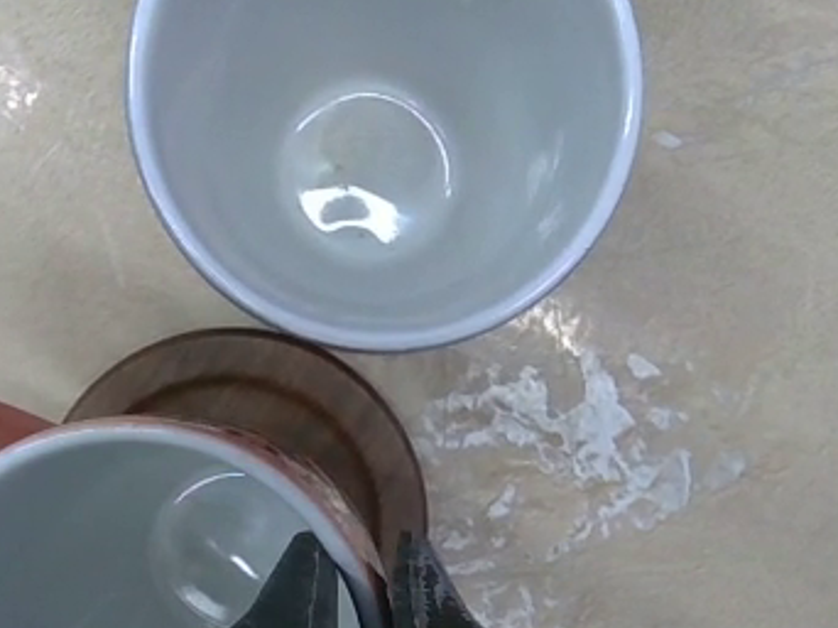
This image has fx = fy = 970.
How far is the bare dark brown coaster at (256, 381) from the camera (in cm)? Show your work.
Real size ≈ 7.3 cm
Opposite edges: (128, 355), (422, 485)
Apparent size = √((422 - 128)² + (485 - 355)²) = 321 px
Distance = focal length × real size / apparent size = 970 × 7.3 / 321 = 22.1 cm
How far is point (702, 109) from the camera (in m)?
0.22
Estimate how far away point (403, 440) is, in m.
0.22
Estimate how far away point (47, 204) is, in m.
0.22
